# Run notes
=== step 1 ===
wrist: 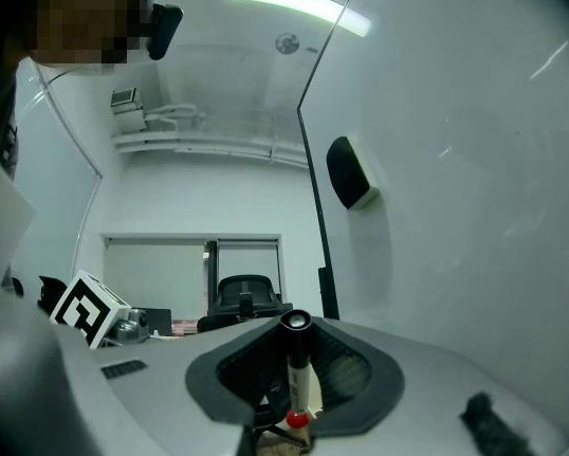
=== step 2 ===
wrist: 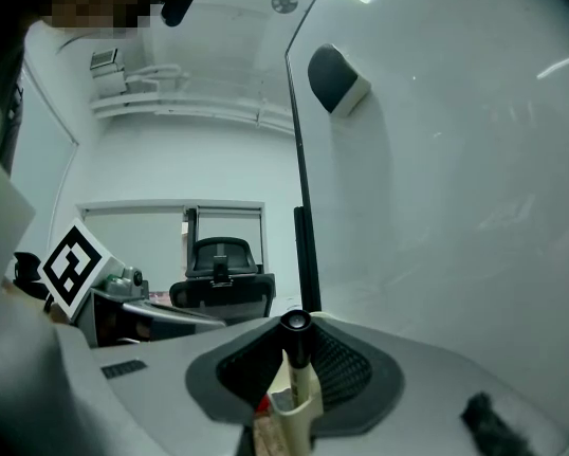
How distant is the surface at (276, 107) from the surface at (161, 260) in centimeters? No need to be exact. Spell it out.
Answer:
two hundred twenty-one centimetres
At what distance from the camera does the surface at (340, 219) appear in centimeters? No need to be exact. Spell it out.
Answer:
eighteen centimetres
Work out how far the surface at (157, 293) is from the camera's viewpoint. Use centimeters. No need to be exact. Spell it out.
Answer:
one hundred forty-one centimetres
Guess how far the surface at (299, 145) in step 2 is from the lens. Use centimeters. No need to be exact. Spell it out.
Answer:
twenty-eight centimetres
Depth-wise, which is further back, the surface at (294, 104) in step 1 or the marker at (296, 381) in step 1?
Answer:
the surface at (294, 104) in step 1
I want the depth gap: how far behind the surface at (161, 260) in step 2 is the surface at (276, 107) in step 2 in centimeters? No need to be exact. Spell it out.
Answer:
twenty-four centimetres
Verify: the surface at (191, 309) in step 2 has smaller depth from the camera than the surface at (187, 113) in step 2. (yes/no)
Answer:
yes
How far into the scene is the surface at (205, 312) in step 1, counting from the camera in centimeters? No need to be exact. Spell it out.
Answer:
one hundred fifty-eight centimetres
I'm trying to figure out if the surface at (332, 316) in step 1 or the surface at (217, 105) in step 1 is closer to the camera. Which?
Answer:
the surface at (332, 316) in step 1
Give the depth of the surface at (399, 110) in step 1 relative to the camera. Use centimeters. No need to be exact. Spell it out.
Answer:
fourteen centimetres
